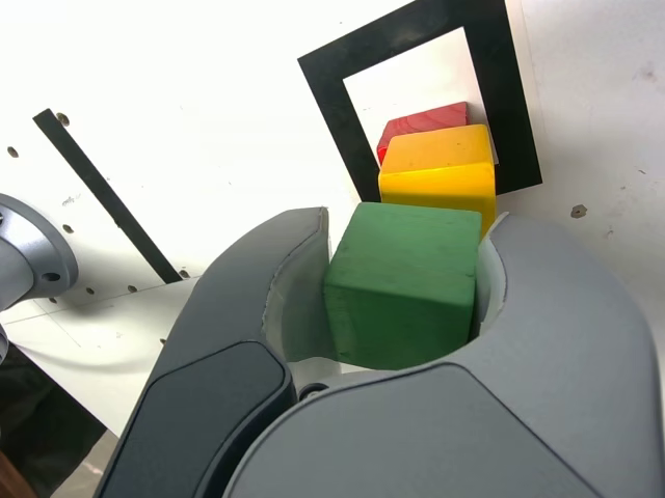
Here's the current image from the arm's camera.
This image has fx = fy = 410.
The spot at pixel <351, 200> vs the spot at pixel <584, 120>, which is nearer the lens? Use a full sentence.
Between the spot at pixel <351, 200> and the spot at pixel <584, 120>, the one closer to the camera is the spot at pixel <584, 120>.
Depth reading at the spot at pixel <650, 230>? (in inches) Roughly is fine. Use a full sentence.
In camera coordinates, the spot at pixel <650, 230> has a depth of 8 inches.
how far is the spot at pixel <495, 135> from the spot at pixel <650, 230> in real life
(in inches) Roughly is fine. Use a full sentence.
As the crow flies, the spot at pixel <650, 230> to the spot at pixel <495, 135> is 4 inches.
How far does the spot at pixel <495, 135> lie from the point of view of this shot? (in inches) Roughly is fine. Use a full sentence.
The scene depth at the spot at pixel <495, 135> is 8 inches.
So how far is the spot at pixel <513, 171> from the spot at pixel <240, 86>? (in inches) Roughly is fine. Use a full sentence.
Measured in 3D, the distance from the spot at pixel <513, 171> to the spot at pixel <240, 86> is 6 inches.
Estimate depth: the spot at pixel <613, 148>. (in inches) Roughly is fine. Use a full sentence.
The camera sees the spot at pixel <613, 148> at a depth of 8 inches.
